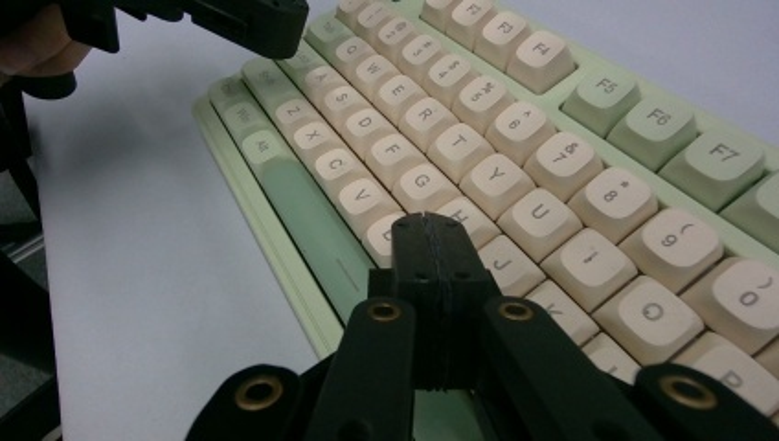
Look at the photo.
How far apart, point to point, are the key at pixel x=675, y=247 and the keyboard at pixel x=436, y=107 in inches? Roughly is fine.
approx 3 in
